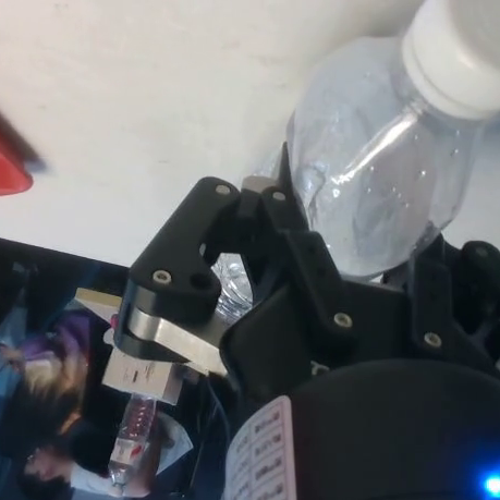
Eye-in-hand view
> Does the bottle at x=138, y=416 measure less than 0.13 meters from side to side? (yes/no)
Yes
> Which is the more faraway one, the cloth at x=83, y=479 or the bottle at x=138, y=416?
cloth
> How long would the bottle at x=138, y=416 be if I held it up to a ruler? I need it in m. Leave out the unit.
0.20
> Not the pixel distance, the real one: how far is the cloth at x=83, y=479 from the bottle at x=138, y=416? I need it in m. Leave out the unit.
1.51
